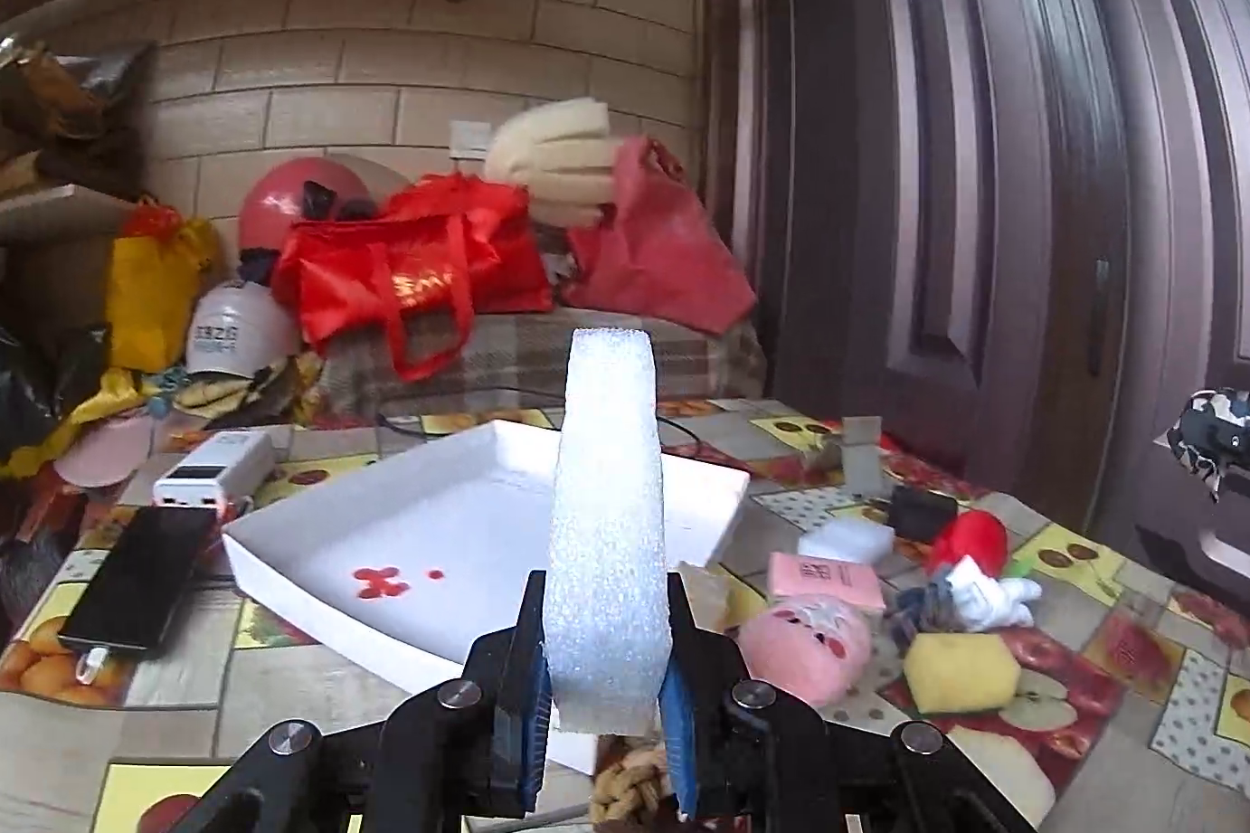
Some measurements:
[request] how far away is the yellow sponge at (961, 667) from the camera in this shot
In cm, please. No need to be exact. Number only.
[reply] 22
[request] What's the depth of the phone at (139, 580) in this frame in cm? No need to be exact. Number only.
[reply] 25
[request] What is the depth value of the white tray at (392, 544) in cm? No need to be exact. Number only.
[reply] 36
[request] 5 cm of clearance, enough for the white foam strip at (608, 518)? (Y/N)
[reply] Y.
[request] What's the camera depth reading for the pink plush at (807, 648) in cm? No need to be exact. Number only.
[reply] 24
[request] Please compare the red-and-white toy at (980, 564) and the white foam strip at (608, 518) and say which is nearer to the camera.
[reply] white foam strip
